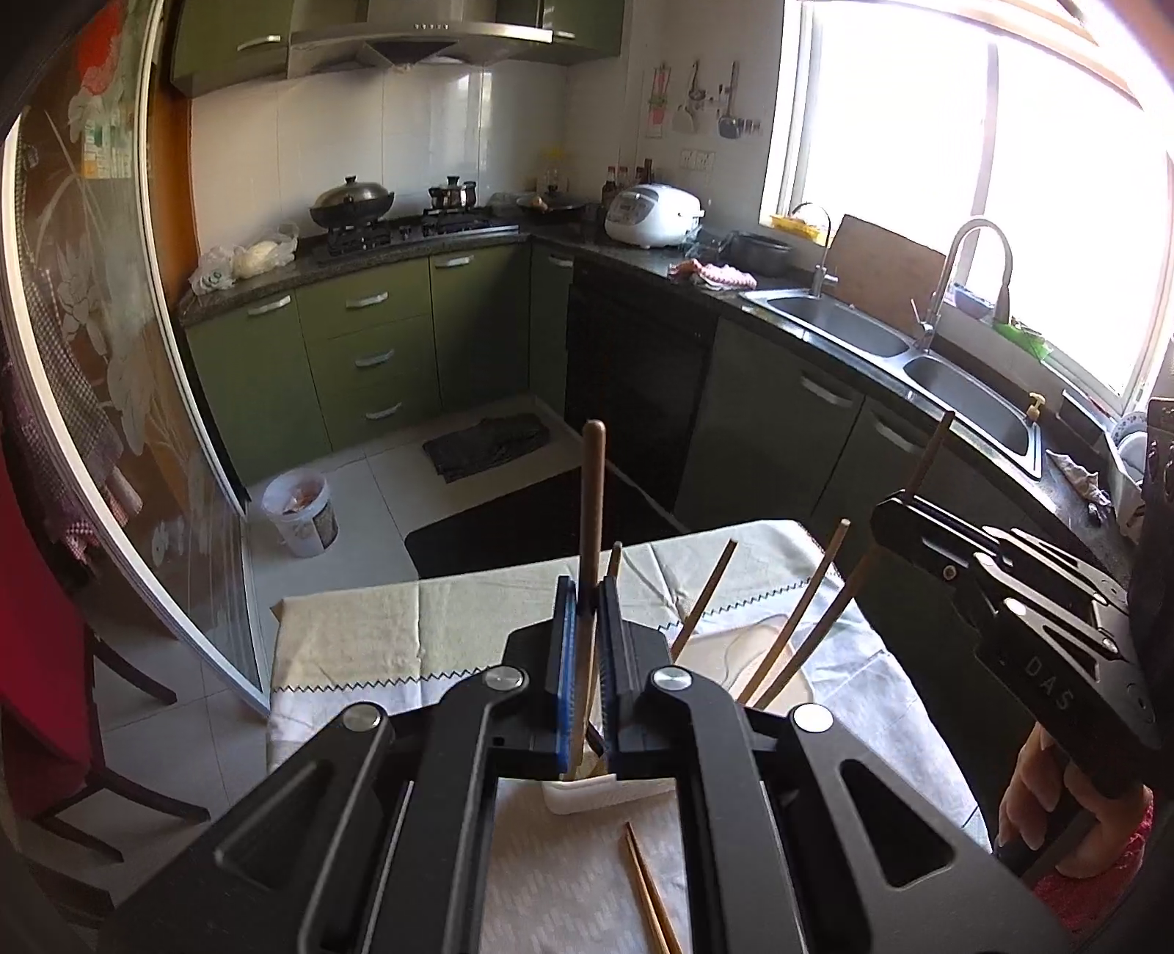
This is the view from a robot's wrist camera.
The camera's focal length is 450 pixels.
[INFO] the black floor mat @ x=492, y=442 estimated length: 19 in.
